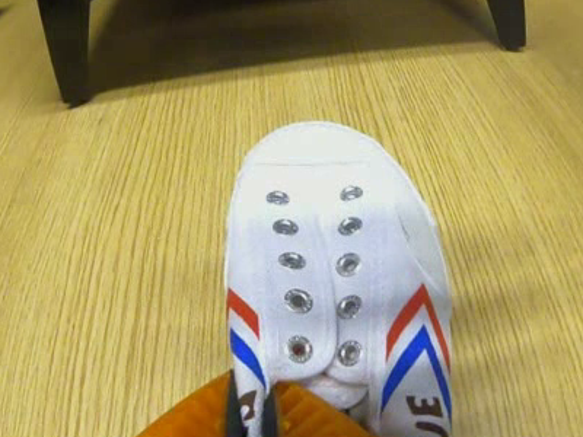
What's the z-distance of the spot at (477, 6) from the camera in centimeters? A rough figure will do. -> 33
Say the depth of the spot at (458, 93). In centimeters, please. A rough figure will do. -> 26
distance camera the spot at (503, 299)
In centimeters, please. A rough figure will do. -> 18
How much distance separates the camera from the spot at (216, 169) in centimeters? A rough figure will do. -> 25
